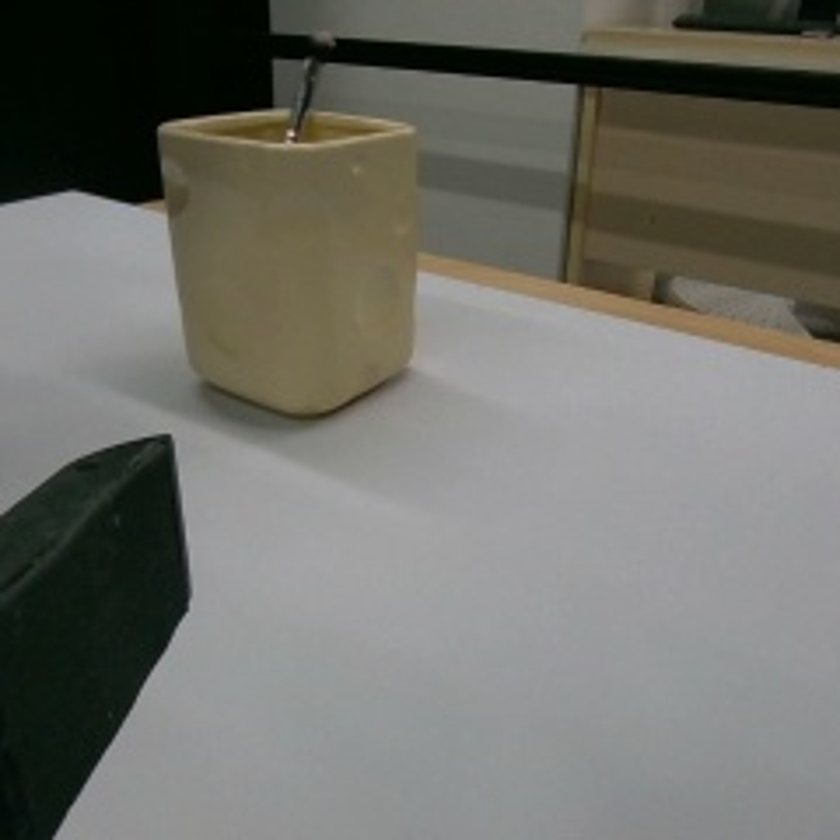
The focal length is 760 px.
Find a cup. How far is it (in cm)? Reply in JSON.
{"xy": [292, 211], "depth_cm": 26.7}
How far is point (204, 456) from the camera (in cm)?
28.8
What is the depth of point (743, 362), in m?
0.384
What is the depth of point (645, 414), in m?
0.331
